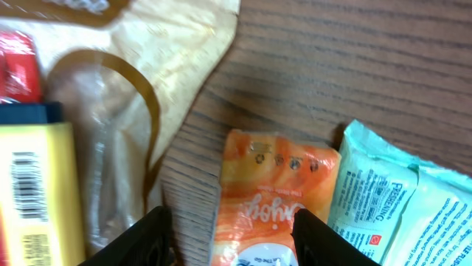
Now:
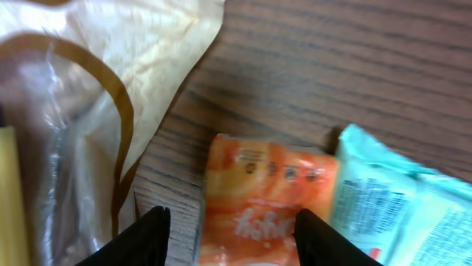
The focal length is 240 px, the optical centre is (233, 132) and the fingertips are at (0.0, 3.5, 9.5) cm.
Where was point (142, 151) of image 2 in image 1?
[168, 143]
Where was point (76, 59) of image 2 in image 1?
[116, 68]
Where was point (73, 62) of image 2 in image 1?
[114, 71]
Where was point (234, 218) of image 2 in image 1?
[245, 202]
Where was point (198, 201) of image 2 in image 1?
[215, 188]
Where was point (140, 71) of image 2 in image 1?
[166, 76]
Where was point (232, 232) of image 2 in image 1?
[244, 214]
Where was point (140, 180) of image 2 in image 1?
[166, 170]
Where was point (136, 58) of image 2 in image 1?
[162, 65]
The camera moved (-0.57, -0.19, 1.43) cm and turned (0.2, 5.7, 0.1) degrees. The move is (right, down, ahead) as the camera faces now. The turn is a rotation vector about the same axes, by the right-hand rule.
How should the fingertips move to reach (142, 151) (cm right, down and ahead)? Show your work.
In image 1: (168, 143)
Lens distortion: small
With the camera's turn undone = (168, 143) rotated by (-0.2, -5.7, -0.1) degrees = (142, 144)
Disparity in y = 144 - 151 = -7 px, too small to triangulate
Depth ≈ 11.9 cm
Right of the camera = (x - centre x) · depth / focal length = (142 - 233) · 11.9 / 240 = -4.5 cm
Down from the camera = (y - centre y) · depth / focal length = (151 - 132) · 11.9 / 240 = 0.9 cm
Offset = (right, down, depth) - fingertips = (-4.5, 0.9, 11.9) - (0.0, 3.5, 9.5) = (-4.5, -2.6, 2.4) cm
Between the fingers? no
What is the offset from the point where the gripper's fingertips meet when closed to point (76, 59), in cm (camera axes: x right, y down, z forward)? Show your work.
In image 1: (116, 68)
Lens distortion: small
With the camera's turn undone = (116, 68) rotated by (-0.2, -5.7, -0.1) degrees = (85, 66)
Disparity in x = 85 - 76 = 9 px, too small to triangulate
Depth ≈ 7.8 cm
Right of the camera = (x - centre x) · depth / focal length = (76 - 233) · 7.8 / 240 = -5.1 cm
Down from the camera = (y - centre y) · depth / focal length = (59 - 132) · 7.8 / 240 = -2.4 cm
Offset = (right, down, depth) - fingertips = (-5.1, -2.4, 7.8) - (0.0, 3.5, 9.5) = (-5.1, -5.9, -1.7) cm
Between the fingers? no
